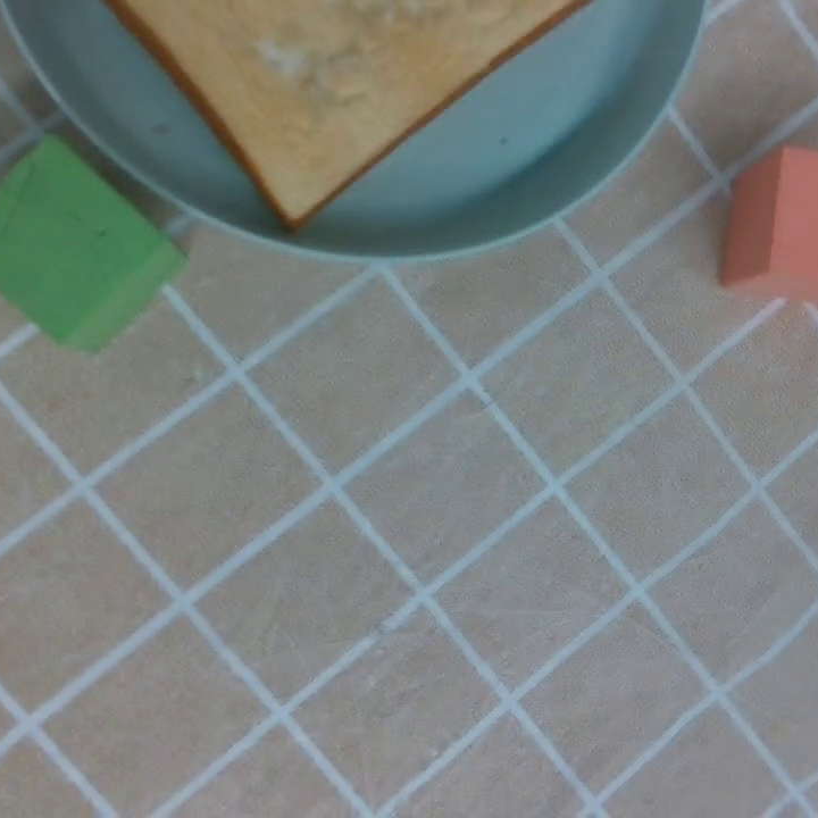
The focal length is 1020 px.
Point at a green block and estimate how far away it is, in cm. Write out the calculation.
Pixel: (61, 242)
Opposite edges: (15, 306), (119, 193)
Span in pixels = sqrt((119 - 15)**2 + (306 - 193)**2) = 154 px
True span ~ 3.5 cm
Depth = focal length * true span / span in pixels = 1020 * 3.5 / 154 = 23.2 cm
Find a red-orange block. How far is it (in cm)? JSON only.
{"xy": [812, 223], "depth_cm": 27.9}
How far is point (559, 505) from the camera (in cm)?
29.8
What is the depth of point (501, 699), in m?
0.294
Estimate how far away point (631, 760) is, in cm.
30.1
